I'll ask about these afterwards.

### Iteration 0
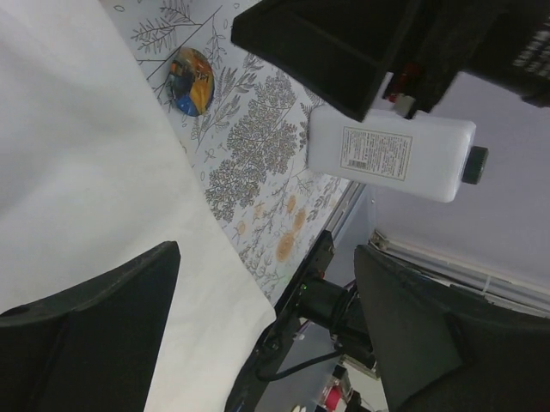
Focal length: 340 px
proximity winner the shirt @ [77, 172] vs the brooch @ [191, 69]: shirt
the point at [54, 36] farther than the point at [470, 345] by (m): 0.09
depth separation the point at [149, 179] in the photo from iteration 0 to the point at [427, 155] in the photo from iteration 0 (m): 0.10

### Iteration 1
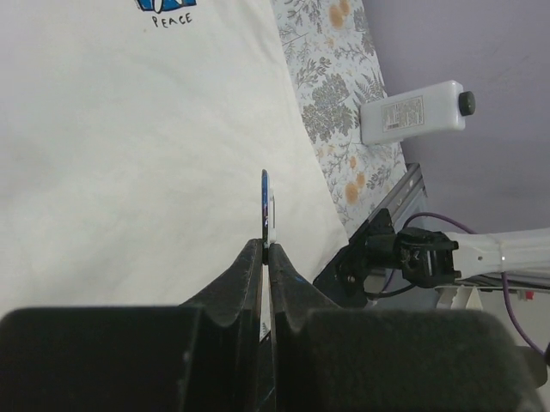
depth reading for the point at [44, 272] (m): 0.27
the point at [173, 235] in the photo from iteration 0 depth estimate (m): 0.25

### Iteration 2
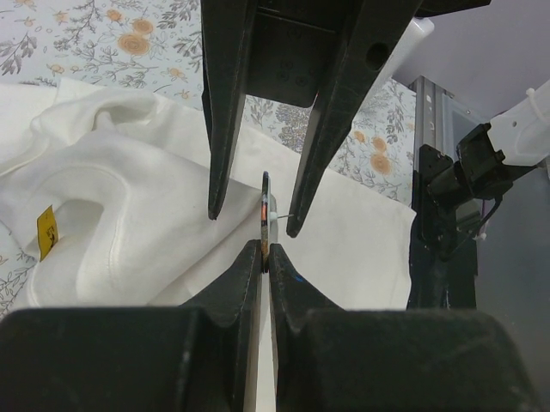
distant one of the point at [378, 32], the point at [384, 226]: point at [384, 226]
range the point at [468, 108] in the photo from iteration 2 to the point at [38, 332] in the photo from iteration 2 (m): 0.87
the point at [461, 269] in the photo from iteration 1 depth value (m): 0.49
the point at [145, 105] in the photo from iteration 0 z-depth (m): 0.20
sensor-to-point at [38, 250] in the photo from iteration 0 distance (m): 0.18
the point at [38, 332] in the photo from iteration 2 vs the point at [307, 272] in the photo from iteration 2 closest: point at [38, 332] in the photo from iteration 2
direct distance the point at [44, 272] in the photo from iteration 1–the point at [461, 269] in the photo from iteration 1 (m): 0.51
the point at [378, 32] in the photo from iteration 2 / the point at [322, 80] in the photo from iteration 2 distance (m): 0.04
